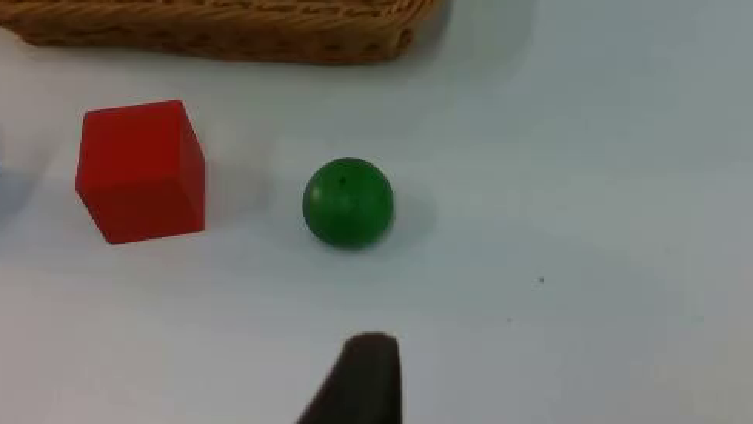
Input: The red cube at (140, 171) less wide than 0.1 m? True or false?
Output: True
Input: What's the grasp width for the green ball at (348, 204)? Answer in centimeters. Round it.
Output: Around 4 cm
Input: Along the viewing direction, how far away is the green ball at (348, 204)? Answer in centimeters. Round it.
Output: Around 44 cm
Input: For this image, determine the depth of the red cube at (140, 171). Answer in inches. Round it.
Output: Around 17 in
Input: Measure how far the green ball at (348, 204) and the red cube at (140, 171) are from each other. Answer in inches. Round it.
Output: Around 4 in
